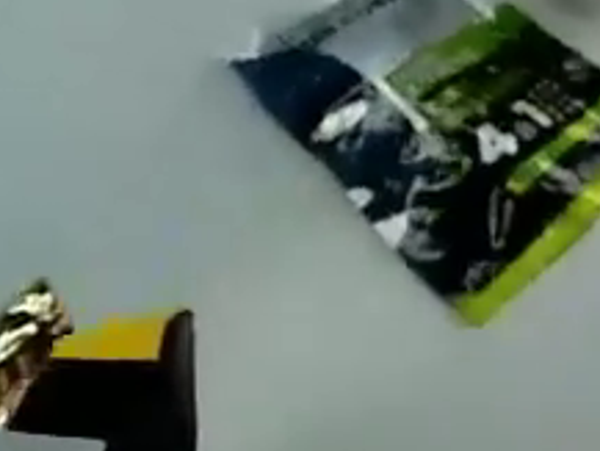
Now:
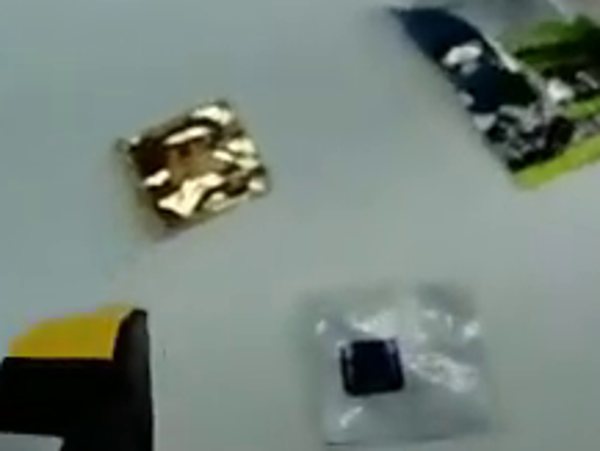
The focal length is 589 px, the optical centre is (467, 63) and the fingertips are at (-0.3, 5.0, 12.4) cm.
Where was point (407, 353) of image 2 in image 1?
out of view
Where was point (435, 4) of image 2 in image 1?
[296, 38]
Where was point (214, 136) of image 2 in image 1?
[42, 340]
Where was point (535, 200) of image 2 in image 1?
[489, 338]
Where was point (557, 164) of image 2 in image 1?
[513, 274]
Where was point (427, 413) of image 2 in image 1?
out of view
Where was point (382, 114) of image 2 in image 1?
[255, 231]
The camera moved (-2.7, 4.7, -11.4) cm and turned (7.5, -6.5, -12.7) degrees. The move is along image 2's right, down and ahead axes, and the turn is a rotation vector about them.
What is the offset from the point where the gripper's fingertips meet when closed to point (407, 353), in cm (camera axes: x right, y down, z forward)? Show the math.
Match in image 1: out of view, so can't triangulate
Depth by eye ≈ 20.2 cm
Right of the camera ≈ -2.3 cm
Down from the camera ≈ 10.9 cm
From the fingertips = (right, down, depth) - fingertips = (-2.3, 10.9, 20.2) - (-0.3, 5.0, 12.4) = (-2.0, 5.9, 7.8) cm
Between the fingers? no
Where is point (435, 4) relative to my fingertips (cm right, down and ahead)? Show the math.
Match in image 1: (296, 38)
Lens distortion: small
Corrected for the turn = (296, 38) rotated by (-7.5, 6.5, 12.7) degrees = (367, 86)
Parallax in y = 86 - 4 = 82 px
Pixels from centre = 86 - 63 = 23 px
Depth = (focal length × move down - pixels from centre × move ahead) / parallax = (589 × 4.7 - 23 × (-11.4)) / 82 = (2768.3 - (-262.2)) / 82 = 3030.5 / 82 = 37.0 cm
Right of the camera = (x - centre x) × depth / focal length = (435 - 467) × 37.0 / 589 = -2.0 cm
Down from the camera = (y - centre y) × depth / focal length = (4 - 63) × 37.0 / 589 = -3.7 cm
From the fingertips = (right, down, depth) - fingertips = (-2.0, -3.7, 37.0) - (-0.3, 5.0, 12.4) = (-1.7, -8.7, 24.6) cm
Between the fingers? no
